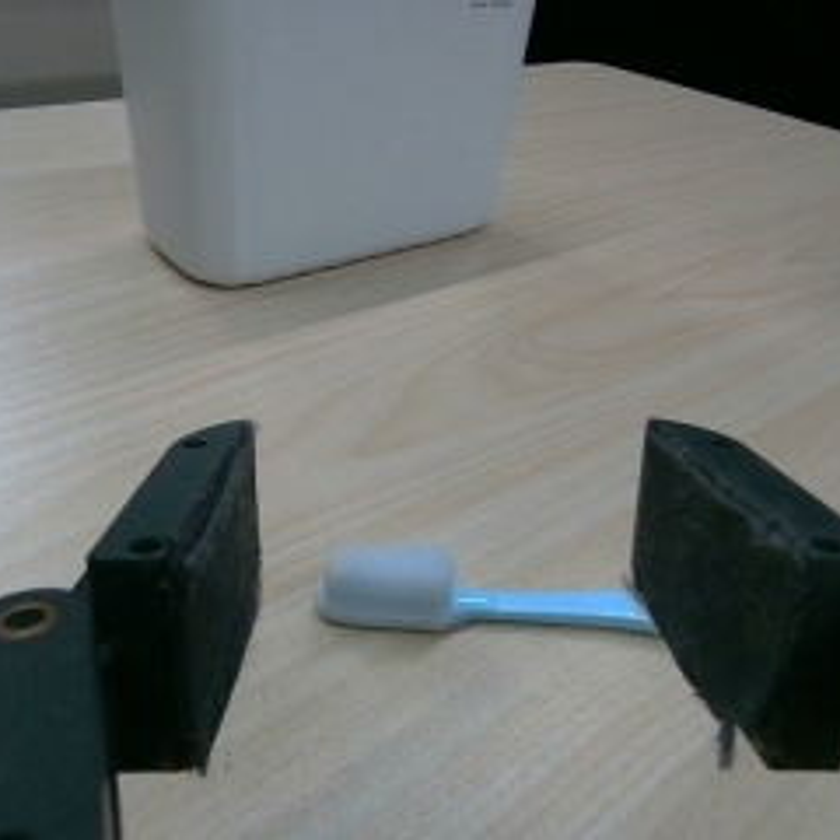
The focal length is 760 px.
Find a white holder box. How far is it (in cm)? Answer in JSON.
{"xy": [320, 110], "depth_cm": 24.5}
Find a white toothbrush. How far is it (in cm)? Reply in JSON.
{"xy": [390, 586], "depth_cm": 15.1}
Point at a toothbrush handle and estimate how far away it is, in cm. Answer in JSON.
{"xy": [603, 607], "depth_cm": 16.0}
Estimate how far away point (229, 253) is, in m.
0.257
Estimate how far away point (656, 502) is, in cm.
9.6
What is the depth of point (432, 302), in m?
0.276
